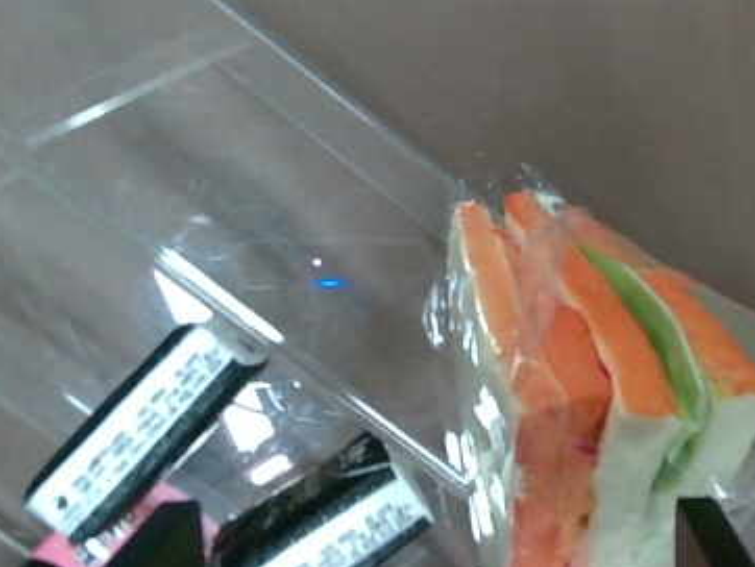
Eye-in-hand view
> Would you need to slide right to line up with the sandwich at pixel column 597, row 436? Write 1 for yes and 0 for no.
1
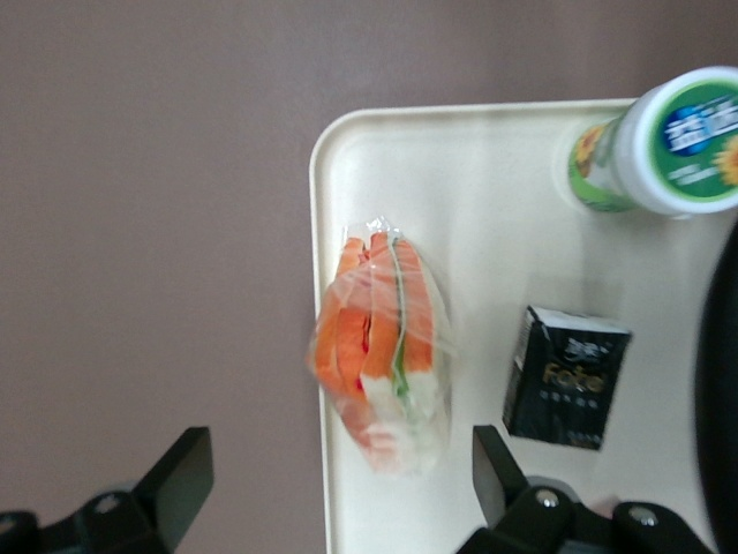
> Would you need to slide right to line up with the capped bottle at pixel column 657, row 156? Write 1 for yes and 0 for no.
1
